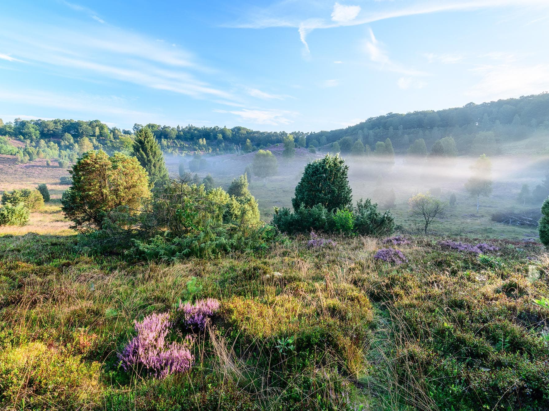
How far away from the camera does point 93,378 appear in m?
2.30

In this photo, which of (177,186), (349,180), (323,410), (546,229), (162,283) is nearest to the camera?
(323,410)

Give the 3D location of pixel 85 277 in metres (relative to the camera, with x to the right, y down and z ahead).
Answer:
(-4.24, 1.62, 5.04)

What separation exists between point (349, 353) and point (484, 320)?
7.46 feet

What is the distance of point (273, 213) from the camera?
3357cm

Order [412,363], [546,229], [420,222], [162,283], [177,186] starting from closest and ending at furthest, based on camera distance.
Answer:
1. [412,363]
2. [162,283]
3. [177,186]
4. [546,229]
5. [420,222]

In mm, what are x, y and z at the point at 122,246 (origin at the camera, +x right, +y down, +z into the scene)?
(-5182, 1403, 7603)

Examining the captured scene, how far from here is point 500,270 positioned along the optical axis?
5.20 meters

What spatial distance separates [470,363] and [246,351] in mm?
2618

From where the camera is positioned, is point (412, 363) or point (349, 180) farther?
point (349, 180)

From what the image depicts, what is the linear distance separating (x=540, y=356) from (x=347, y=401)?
2326 millimetres

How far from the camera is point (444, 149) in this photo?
6098 centimetres

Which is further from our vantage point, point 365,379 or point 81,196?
point 81,196

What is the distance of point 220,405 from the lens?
1949mm

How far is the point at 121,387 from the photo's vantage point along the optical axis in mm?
2221

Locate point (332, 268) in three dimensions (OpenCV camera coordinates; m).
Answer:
(1.55, 1.68, 5.81)

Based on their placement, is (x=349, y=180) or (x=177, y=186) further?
(x=349, y=180)

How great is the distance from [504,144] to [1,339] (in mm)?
116778

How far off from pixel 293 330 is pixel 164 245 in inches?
213

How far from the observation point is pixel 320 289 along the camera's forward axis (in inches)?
171

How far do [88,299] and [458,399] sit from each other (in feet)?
17.7

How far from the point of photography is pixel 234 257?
7042 millimetres

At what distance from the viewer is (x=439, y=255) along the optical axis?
6.74m
